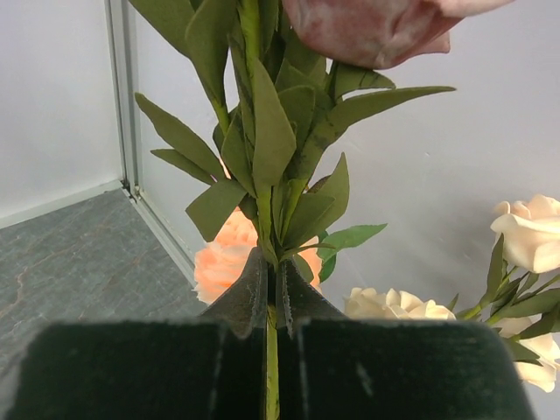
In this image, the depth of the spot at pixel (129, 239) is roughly 60.8 cm.
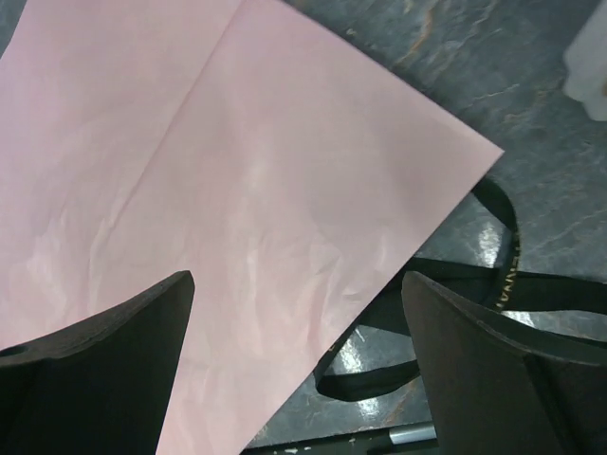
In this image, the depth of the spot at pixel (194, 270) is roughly 37.4 cm.
